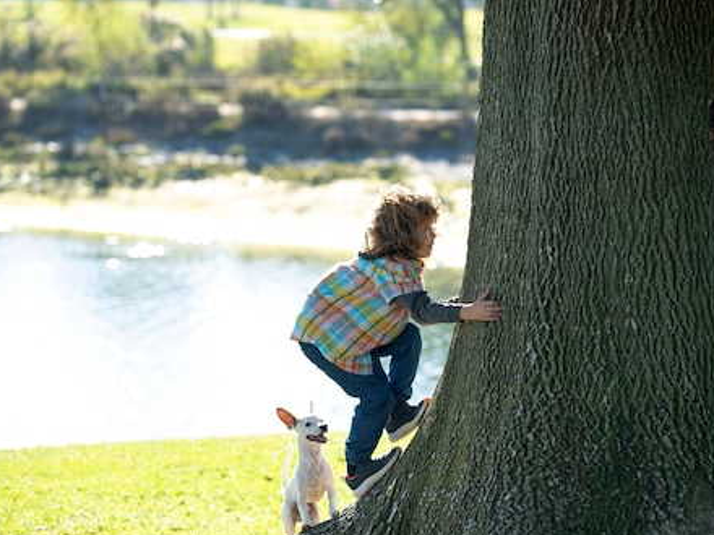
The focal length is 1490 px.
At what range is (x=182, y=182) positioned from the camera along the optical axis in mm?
37068

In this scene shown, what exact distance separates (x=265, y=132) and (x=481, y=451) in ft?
118

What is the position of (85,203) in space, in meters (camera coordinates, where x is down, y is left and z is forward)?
(-1.53, 6.50, 35.93)

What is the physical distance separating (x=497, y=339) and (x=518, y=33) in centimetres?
129

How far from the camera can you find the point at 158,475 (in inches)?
461

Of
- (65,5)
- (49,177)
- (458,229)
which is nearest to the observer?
(458,229)

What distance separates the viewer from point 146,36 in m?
55.1

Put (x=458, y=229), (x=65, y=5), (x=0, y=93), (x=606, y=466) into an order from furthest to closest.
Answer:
(x=65, y=5), (x=0, y=93), (x=458, y=229), (x=606, y=466)

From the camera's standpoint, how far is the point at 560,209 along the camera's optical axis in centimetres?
609

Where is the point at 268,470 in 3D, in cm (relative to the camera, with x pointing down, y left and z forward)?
(161, 70, 1179)

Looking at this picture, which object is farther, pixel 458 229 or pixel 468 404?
pixel 458 229

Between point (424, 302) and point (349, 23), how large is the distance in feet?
172

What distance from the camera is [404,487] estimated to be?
6447 millimetres

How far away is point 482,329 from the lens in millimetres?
6277

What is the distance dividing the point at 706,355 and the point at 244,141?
116ft

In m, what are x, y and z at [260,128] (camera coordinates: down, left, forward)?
(-3.88, 2.70, 41.80)

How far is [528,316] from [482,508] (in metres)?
0.80

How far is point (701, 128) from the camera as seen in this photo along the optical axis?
6.09 meters

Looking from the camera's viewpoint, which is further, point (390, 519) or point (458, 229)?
point (458, 229)

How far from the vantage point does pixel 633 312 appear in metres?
6.00

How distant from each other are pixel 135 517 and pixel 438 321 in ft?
14.1

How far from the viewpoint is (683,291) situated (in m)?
6.01

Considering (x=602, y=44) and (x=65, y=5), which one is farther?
(x=65, y=5)
